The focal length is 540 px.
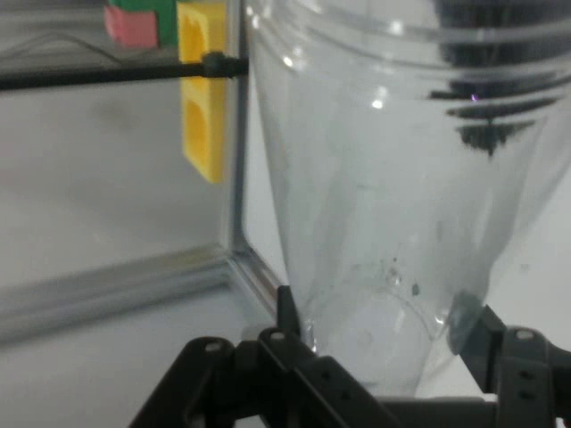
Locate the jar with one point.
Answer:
(393,177)

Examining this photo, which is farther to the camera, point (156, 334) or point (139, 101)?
point (139, 101)

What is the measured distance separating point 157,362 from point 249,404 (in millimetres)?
768

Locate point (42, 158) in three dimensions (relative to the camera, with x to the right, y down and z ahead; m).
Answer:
(-0.624, -0.142, 1.399)

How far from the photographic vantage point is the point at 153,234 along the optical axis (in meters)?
1.176

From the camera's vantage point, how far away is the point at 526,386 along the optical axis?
109mm

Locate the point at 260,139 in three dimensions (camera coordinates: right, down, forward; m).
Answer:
(-0.035, -0.103, 0.748)

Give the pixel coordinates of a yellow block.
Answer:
(201,85)

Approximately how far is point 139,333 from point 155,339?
0.030 m

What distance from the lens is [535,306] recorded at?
14.89 inches

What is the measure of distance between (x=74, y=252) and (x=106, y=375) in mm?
359

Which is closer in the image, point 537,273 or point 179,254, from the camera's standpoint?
point 537,273

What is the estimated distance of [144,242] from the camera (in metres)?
1.150

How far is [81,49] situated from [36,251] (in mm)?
1317

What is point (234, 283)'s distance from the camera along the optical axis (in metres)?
1.019

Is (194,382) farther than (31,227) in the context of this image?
No

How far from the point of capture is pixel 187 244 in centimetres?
115.8

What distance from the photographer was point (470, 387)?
449 mm

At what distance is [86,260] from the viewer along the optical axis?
3.557 feet
